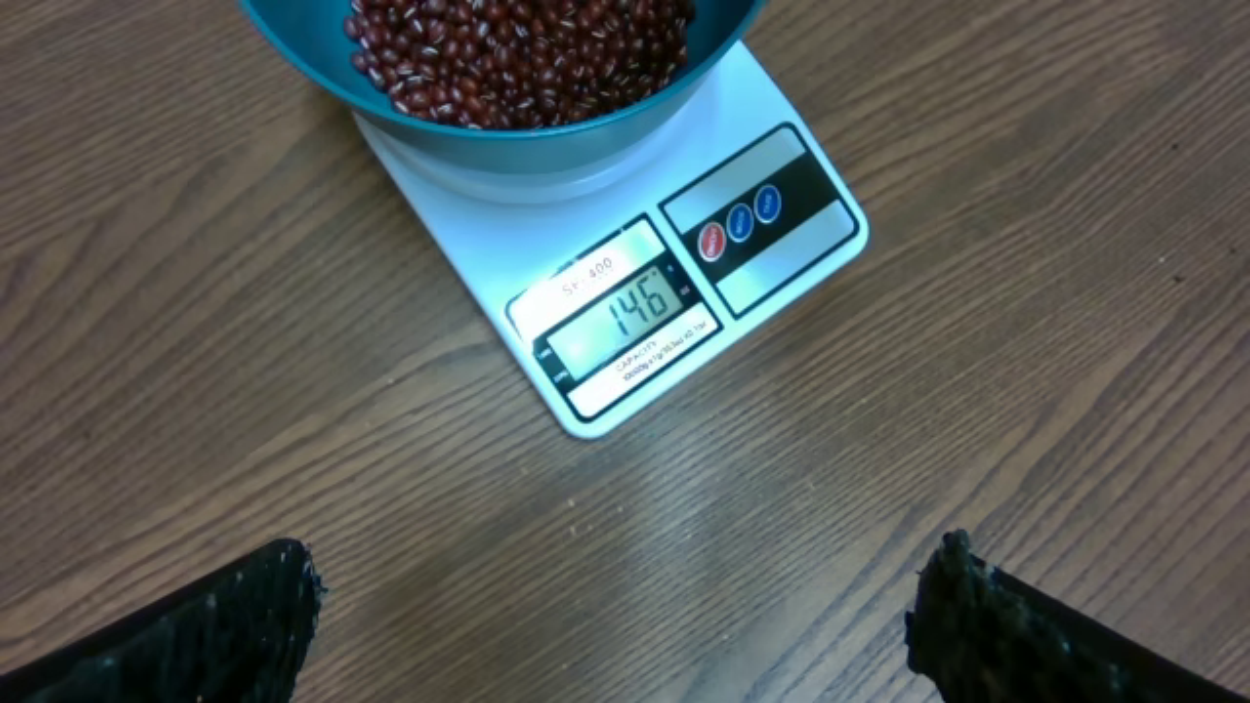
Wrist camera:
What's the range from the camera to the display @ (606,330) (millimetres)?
246 millimetres
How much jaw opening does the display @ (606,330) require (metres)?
0.020 metres
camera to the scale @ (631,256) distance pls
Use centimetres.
24.9 centimetres
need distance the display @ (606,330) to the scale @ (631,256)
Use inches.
1.2 inches
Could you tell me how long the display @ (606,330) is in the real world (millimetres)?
51 millimetres
